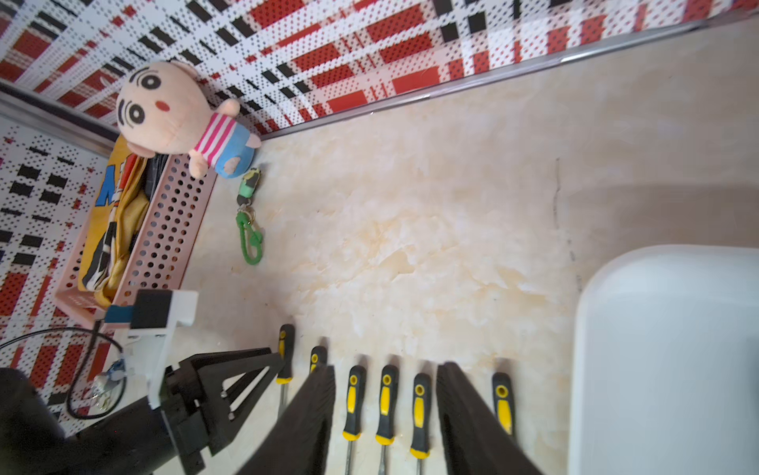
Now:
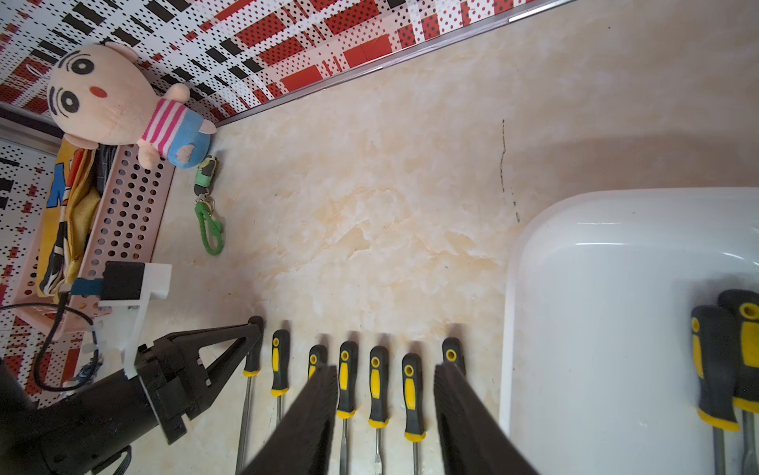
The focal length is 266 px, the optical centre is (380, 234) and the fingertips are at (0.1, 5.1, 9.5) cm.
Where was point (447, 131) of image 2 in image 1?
[498, 164]
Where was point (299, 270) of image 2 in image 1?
[339, 287]
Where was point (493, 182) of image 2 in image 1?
[547, 219]
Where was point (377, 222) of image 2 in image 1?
[422, 247]
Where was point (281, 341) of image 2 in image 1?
[319, 358]
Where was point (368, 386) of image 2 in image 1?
[410, 413]
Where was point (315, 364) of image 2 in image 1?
[355, 385]
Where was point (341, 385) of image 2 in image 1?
[381, 409]
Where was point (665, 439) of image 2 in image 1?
out of view
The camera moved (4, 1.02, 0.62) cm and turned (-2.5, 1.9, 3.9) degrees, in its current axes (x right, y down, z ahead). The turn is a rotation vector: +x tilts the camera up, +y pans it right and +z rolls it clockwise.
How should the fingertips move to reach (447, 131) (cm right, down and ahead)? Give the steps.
In image 1: (498, 164)
Lens distortion: small
With the camera's turn undone = (498, 164) rotated by (2.5, -1.9, -3.9) degrees = (484, 145)
Shift in x = 484 - 447 = 37 px
Pixels from centre = 484 - 380 = 104 px
Depth = (focal length * move right - pixels from centre * move ahead) / shift = (266 * 4 - 104 * 0.62) / 37 = (1064 - 64.48) / 37 = 999.52 / 37 = 27.0 cm
Right of the camera ~ 6.7 cm
Down from the camera ~ -9.7 cm
Offset = (right, down, depth) - fingertips = (6.7, -9.7, 27.0) - (0.1, 5.1, 9.5) = (6.6, -14.8, 17.5) cm
Would closing now pinch that exact spot? no
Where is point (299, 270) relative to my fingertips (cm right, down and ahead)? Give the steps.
In image 1: (339, 287)
Lens distortion: small
With the camera's turn undone = (339, 287) rotated by (2.5, -1.9, -3.9) degrees = (334, 278)
Shift in x = 334 - 299 = 35 px
Pixels from centre = 334 - 380 = -46 px
Depth = (focal length * move right - pixels from centre * move ahead) / shift = (266 * 4 - (-46) * 0.62) / 35 = (1064 - (-28.52)) / 35 = 1092.52 / 35 = 31.2 cm
Right of the camera ~ -9.5 cm
Down from the camera ~ 4.0 cm
Offset = (right, down, depth) - fingertips = (-9.5, 4.0, 31.2) - (0.1, 5.1, 9.5) = (-9.6, -1.1, 21.7) cm
Would closing now pinch that exact spot? no
